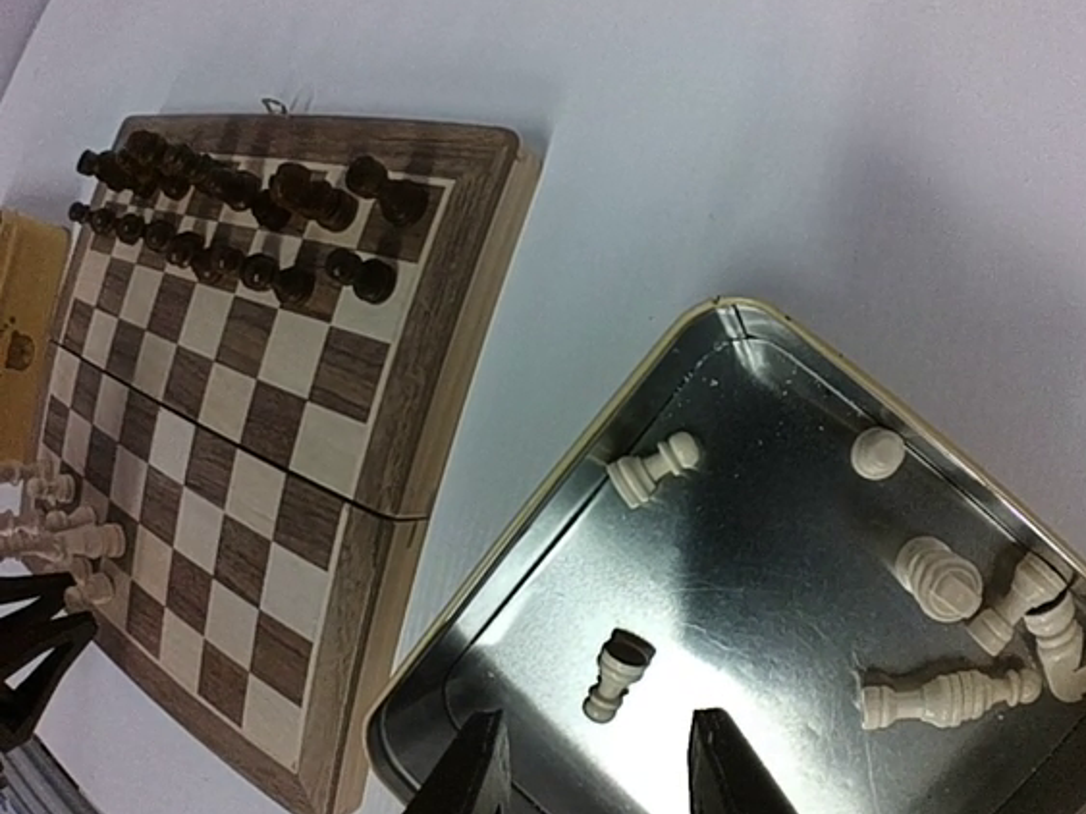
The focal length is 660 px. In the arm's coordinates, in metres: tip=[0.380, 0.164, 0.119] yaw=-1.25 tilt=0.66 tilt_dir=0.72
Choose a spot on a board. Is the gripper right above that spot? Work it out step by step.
Board: at (263, 440)
Spot straight below the gripper: (705, 607)
Error right in the image ≈ -0.167 m
Error up in the image ≈ 0.058 m
Image right, in the arm's axes = (cos(yaw), sin(yaw)) = (cos(-1.25), sin(-1.25)) = (0.315, -0.949)
Image up, in the arm's axes = (-sin(yaw), cos(yaw)) = (0.949, 0.315)
Move = error right * image right + error up * image up = -0.167 * (0.315, -0.949) + 0.058 * (0.949, 0.315) = (0.002, 0.177) m
Goal = tip + move = (0.380, 0.164) + (0.002, 0.177) = (0.382, 0.341) m
Distance to move = sqrt(0.002^2 + 0.177^2) = 0.177 m
Lined up (within 0.02 m)? 0.177 >= 0.02, so no
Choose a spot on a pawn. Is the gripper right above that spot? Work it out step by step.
Pawn: at (637, 477)
Spot straight below the gripper: (705, 607)
Error right in the image ≈ -0.019 m
Error up in the image ≈ 0.043 m
Image right, in the arm's axes = (cos(yaw), sin(yaw)) = (cos(-1.25), sin(-1.25)) = (0.315, -0.949)
Image up, in the arm's axes = (-sin(yaw), cos(yaw)) = (0.949, 0.315)
Move = error right * image right + error up * image up = -0.019 * (0.315, -0.949) + 0.043 * (0.949, 0.315) = (0.035, 0.032) m
Goal = tip + move = (0.380, 0.164) + (0.035, 0.032) = (0.415, 0.196) m
Distance to move = sqrt(0.035^2 + 0.032^2) = 0.047 m
Lined up (within 0.02 m)? 0.047 >= 0.02, so no
